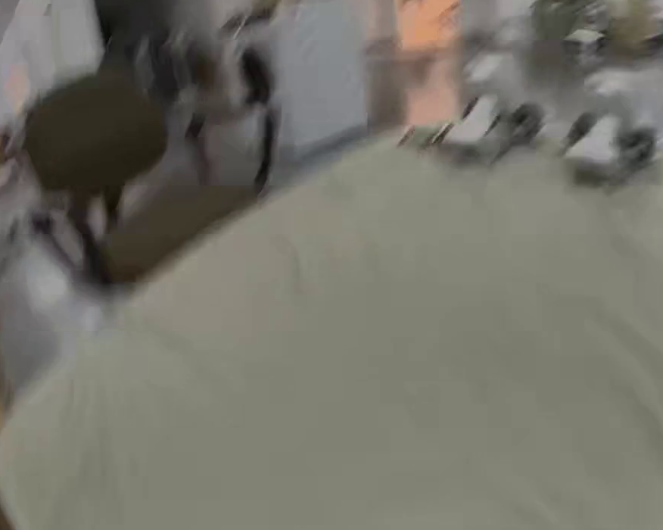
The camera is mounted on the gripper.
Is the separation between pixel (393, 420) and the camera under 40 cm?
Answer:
Yes.
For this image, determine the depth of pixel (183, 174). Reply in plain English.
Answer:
Looks like 133.1 cm.
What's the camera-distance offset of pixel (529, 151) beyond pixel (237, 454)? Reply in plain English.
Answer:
43.2 cm.
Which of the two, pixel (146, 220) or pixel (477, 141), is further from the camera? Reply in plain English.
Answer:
pixel (146, 220)
